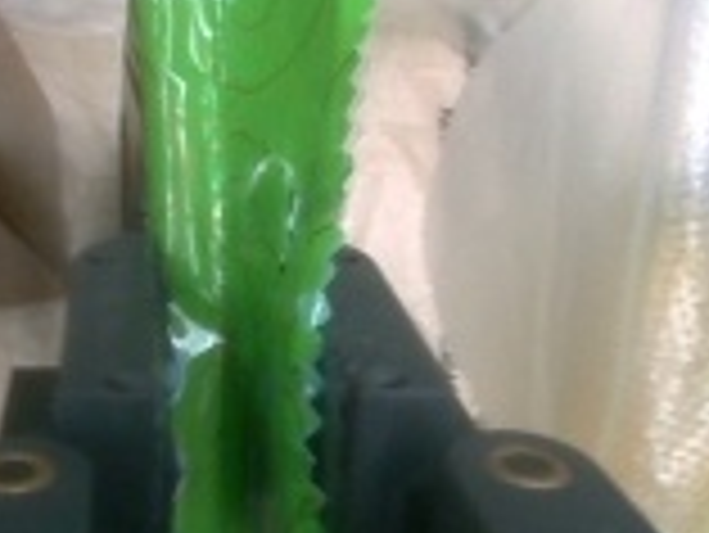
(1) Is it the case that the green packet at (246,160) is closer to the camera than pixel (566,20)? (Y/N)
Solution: Y
